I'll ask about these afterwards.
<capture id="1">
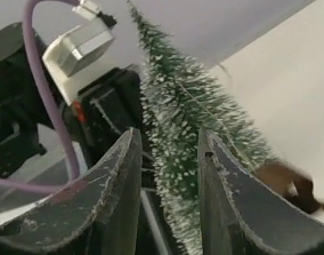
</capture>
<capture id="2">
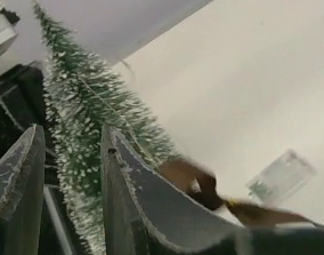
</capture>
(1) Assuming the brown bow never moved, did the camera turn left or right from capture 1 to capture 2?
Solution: right
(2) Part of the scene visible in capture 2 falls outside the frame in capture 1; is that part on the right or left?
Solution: right
